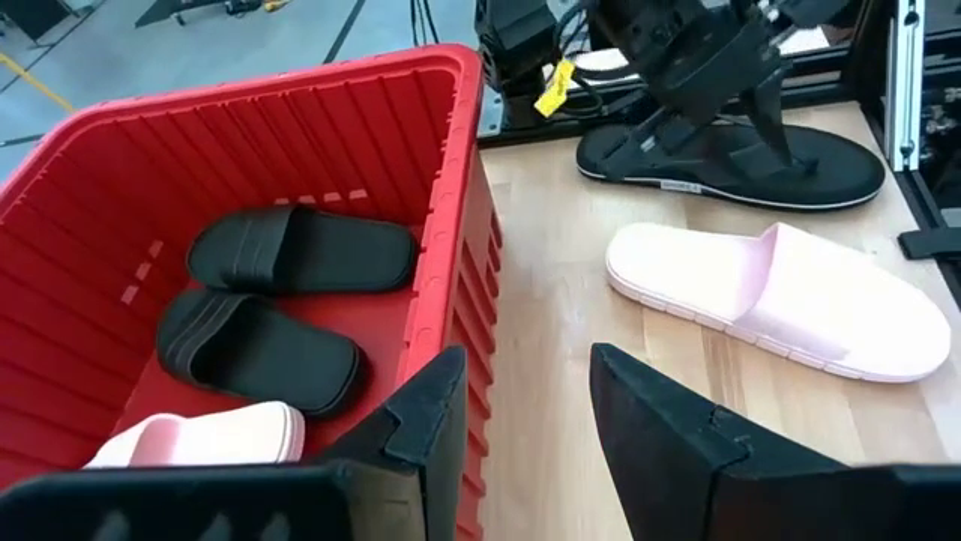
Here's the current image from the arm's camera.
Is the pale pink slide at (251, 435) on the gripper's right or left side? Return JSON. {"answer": "left"}
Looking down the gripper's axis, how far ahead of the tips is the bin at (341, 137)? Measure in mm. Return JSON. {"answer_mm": 395}
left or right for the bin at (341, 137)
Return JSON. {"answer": "left"}
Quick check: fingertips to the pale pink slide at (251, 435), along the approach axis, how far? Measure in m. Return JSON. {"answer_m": 0.237}
